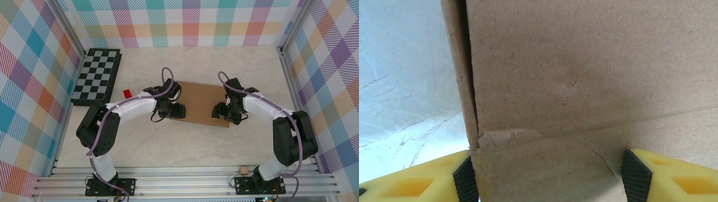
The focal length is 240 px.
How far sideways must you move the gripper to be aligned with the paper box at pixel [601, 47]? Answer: Just about 1.7 centimeters right.
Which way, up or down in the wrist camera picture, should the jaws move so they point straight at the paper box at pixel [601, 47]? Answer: Up, in the image.
